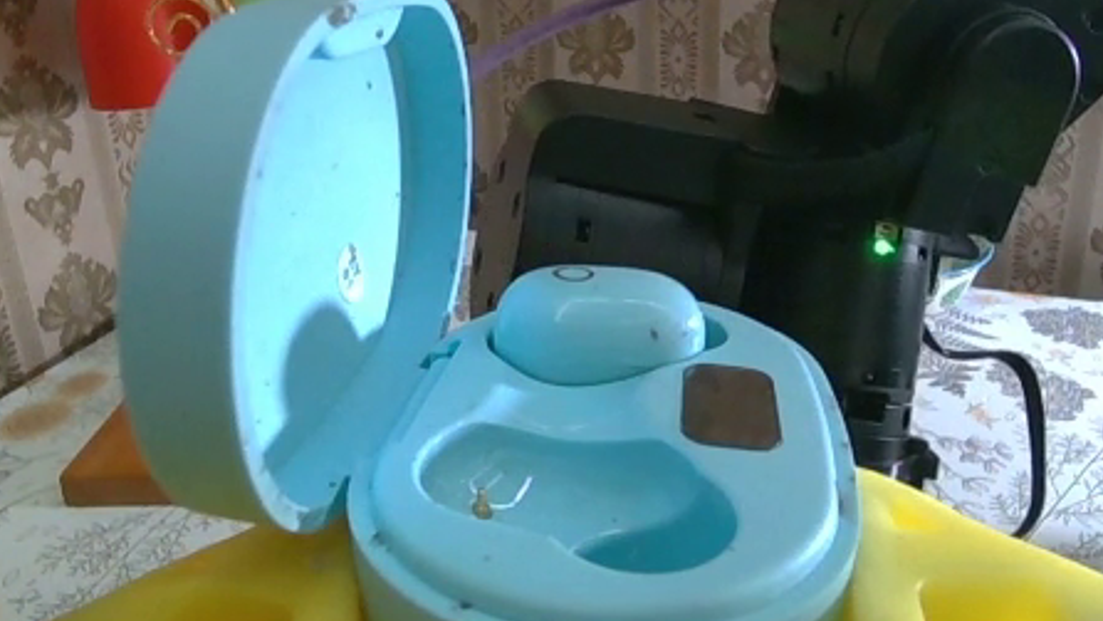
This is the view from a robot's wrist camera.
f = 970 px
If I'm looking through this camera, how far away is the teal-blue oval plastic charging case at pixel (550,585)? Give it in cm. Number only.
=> 6.2
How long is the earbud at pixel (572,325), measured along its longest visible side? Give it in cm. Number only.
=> 2.0
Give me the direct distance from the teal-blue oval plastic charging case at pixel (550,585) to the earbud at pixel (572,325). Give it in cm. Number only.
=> 3.1
